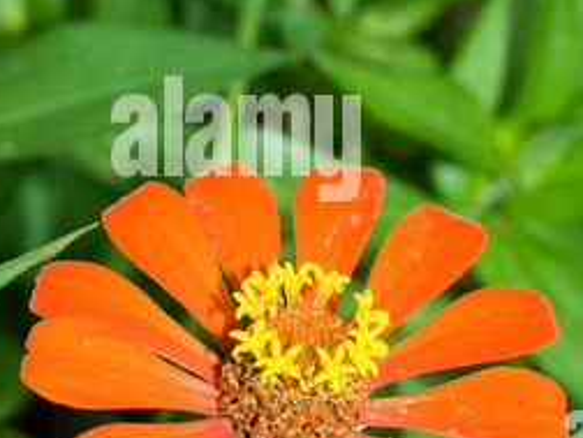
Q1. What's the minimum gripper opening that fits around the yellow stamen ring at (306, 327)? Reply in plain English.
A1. I'd say 19 millimetres.

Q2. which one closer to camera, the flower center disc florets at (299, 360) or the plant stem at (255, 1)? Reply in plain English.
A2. It's the flower center disc florets.

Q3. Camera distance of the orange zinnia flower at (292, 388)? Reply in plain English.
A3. I'd estimate 250 millimetres.

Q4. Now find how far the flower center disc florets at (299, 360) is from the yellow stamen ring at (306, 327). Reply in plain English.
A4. Close to 4 millimetres.

